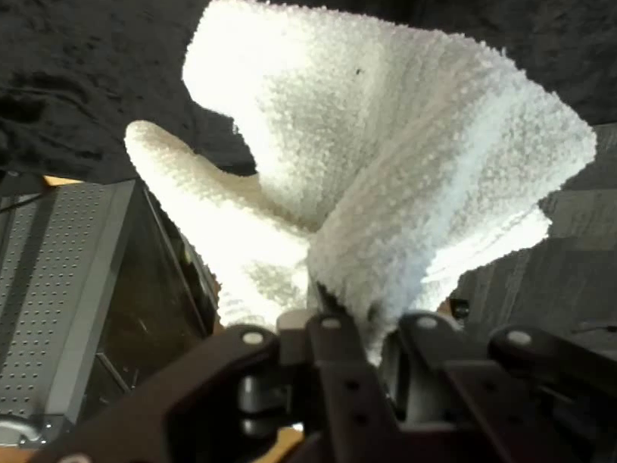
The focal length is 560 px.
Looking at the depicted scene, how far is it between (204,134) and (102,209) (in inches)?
42.93

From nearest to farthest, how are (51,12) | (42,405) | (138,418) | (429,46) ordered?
(138,418), (429,46), (51,12), (42,405)

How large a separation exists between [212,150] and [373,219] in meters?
0.389

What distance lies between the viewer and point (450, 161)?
5.84 inches

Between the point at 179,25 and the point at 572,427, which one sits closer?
the point at 572,427

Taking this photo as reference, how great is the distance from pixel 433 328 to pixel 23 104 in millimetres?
454

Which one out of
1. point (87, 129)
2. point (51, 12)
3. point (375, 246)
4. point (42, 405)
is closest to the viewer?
point (375, 246)

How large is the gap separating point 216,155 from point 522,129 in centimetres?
38.1

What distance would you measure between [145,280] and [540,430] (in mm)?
1530

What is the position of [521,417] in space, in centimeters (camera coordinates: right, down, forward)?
(3.4, 3.0, 9.4)

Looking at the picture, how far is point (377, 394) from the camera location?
0.098 meters

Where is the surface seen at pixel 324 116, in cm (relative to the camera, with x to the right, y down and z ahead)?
(0.5, -3.7, 17.8)

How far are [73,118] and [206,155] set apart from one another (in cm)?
12.3

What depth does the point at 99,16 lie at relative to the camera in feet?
1.330

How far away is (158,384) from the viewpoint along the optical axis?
102mm

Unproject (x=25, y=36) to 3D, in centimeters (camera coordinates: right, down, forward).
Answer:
(-22.3, -15.4, 41.5)

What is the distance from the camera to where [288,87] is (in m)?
0.178

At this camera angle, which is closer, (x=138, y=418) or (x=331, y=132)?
(x=138, y=418)

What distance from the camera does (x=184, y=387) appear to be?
10.1cm

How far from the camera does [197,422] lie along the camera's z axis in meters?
0.098

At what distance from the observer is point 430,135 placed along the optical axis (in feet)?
0.497

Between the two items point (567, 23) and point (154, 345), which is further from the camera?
point (154, 345)

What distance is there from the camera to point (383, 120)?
0.564ft
